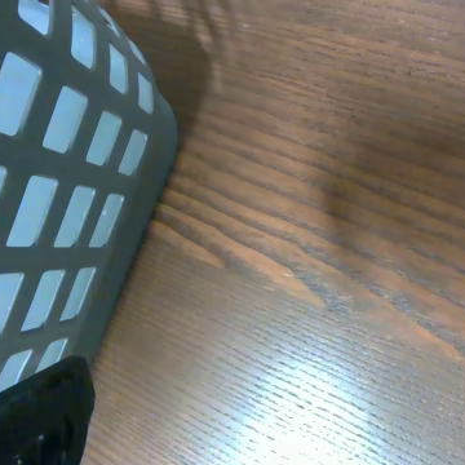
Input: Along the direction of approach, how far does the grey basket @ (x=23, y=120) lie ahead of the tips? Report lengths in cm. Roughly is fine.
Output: 5
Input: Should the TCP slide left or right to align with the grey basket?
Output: left
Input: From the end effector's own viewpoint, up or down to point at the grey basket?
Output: up
